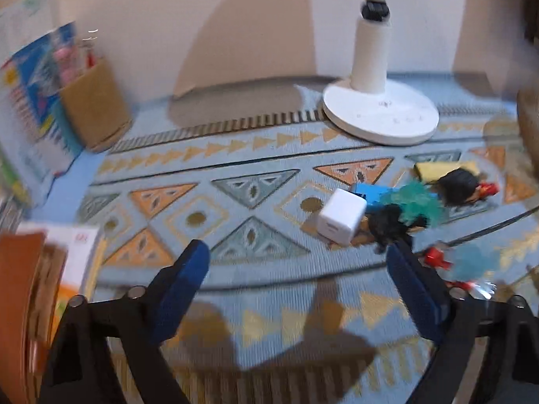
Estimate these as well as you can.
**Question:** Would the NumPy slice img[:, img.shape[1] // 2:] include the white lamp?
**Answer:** yes

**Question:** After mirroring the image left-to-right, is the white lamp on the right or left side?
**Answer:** left

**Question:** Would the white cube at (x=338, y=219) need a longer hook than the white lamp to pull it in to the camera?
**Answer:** no

